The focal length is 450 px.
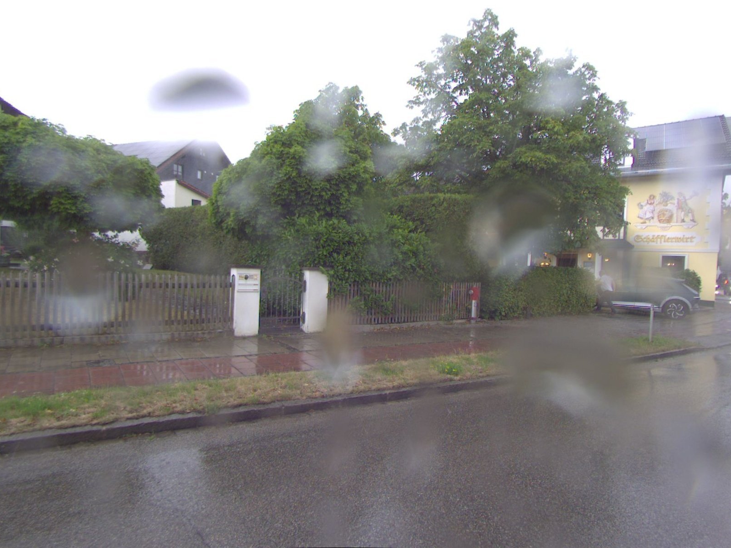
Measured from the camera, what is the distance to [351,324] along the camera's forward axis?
10.1 m

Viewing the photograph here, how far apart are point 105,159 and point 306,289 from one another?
569cm

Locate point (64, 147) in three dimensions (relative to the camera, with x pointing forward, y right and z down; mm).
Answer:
(9577, -6595, -2657)

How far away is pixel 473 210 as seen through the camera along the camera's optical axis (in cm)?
1217

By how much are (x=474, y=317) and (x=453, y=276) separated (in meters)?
1.47

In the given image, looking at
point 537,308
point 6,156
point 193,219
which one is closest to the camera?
point 6,156

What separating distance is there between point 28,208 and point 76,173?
2294mm

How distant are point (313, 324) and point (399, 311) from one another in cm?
259

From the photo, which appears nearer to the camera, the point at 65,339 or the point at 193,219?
the point at 65,339

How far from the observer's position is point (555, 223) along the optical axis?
55.7ft

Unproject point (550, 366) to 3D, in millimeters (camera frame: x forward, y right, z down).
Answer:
(7681, 3088, 1480)

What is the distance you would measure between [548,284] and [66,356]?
13.6 metres

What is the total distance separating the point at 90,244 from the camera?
10.7 m

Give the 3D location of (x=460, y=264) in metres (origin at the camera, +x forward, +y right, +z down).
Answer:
(12.26, 2.54, -0.25)

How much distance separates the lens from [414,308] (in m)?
11.5

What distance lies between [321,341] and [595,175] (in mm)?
10804

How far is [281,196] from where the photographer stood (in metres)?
9.37

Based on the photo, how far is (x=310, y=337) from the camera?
942 centimetres

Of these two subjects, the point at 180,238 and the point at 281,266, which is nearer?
the point at 281,266

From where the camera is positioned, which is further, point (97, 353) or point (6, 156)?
point (6, 156)

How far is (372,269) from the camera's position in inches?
411

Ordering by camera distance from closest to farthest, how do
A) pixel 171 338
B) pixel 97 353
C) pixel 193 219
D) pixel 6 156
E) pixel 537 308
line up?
pixel 97 353 → pixel 171 338 → pixel 6 156 → pixel 537 308 → pixel 193 219

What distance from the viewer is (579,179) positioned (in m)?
14.4
